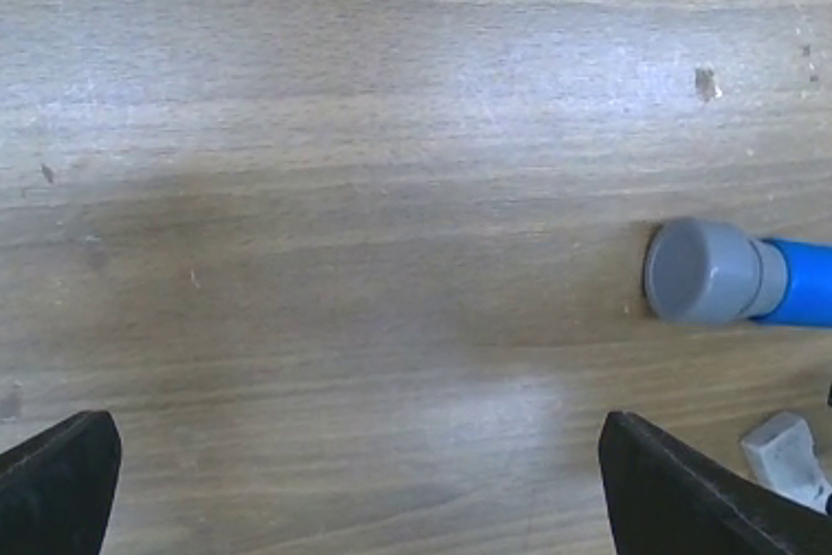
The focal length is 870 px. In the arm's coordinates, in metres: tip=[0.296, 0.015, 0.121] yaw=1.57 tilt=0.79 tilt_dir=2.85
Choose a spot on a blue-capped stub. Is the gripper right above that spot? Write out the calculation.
Blue-capped stub: at (824, 291)
Going straight down, the gripper lands at: (271, 344)
Error right in the image ≈ 0.165 m
Error up in the image ≈ 0.014 m
Image right, in the arm's axes = (cos(yaw), sin(yaw)) = (cos(1.57), sin(1.57)) = (0.001, 1.000)
Image up, in the arm's axes = (-sin(yaw), cos(yaw)) = (-1.000, 0.001)
Move = error right · image right + error up · image up = 0.165 · (0.001, 1.000) + 0.014 · (-1.000, 0.001) = (-0.014, 0.165) m
Goal = tip + move = (0.296, 0.015) + (-0.014, 0.165) = (0.282, 0.180) m
Distance to move = √((-0.014)² + 0.165²) = 0.166 m
Lined up (within 0.02 m)? 0.166 ≥ 0.02, so no
